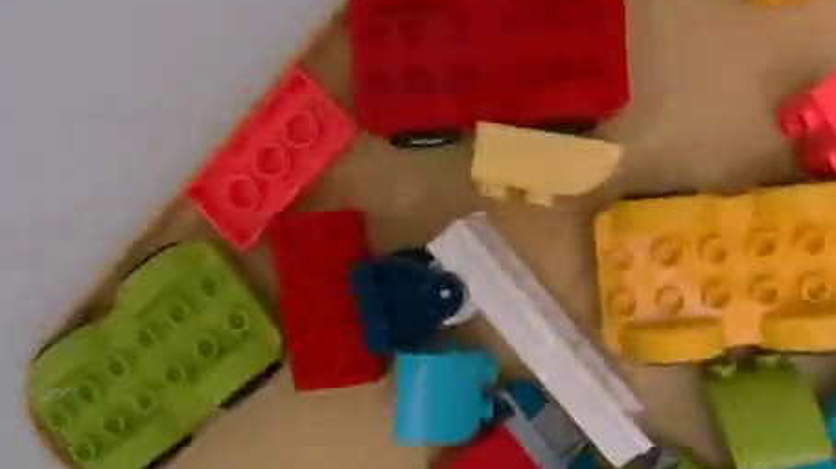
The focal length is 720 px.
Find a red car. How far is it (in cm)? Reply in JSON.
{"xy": [490, 39], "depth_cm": 24.2}
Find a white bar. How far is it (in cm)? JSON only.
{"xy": [538, 339], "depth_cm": 23.7}
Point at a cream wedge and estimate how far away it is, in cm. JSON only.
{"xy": [542, 164], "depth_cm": 24.0}
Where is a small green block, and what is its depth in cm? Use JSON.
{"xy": [770, 414], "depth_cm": 24.8}
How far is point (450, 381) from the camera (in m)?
0.254
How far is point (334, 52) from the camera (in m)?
0.273
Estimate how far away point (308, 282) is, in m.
0.263
